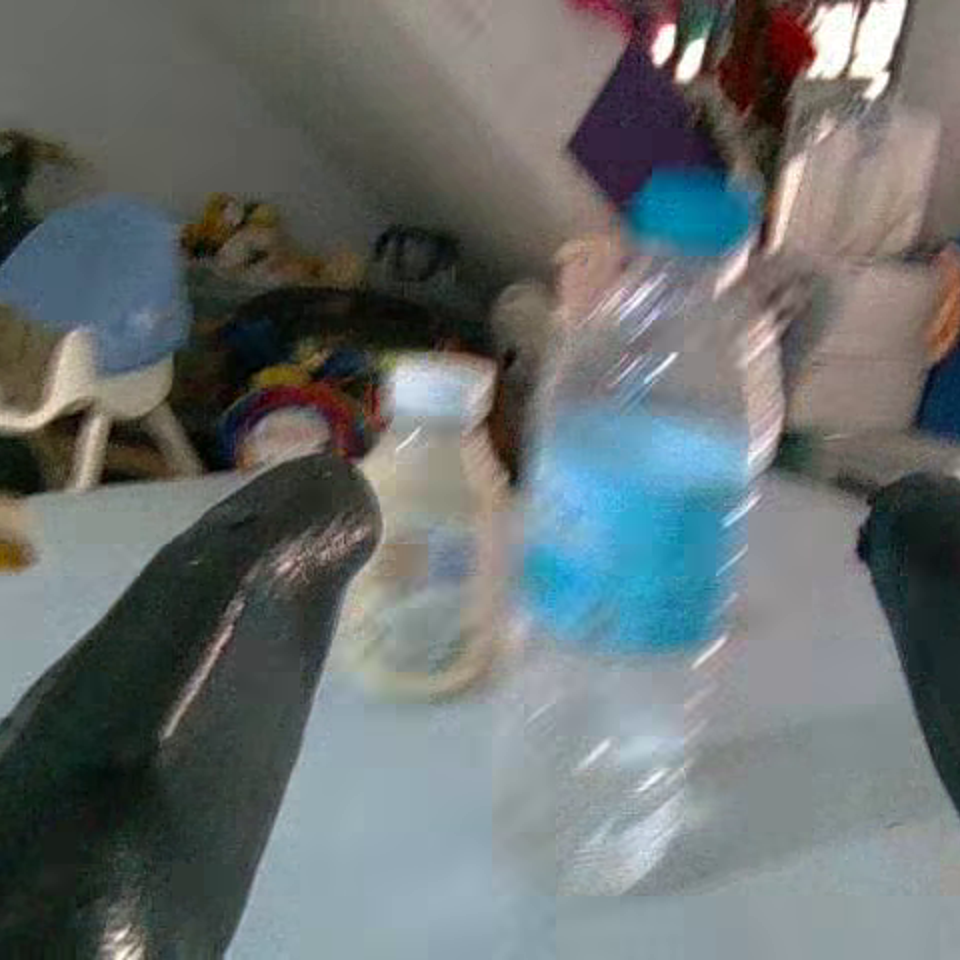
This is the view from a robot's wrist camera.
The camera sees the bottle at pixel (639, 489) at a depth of 21 cm.
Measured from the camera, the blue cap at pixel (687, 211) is 21 cm away.
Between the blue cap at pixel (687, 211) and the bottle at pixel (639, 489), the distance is 7 cm.
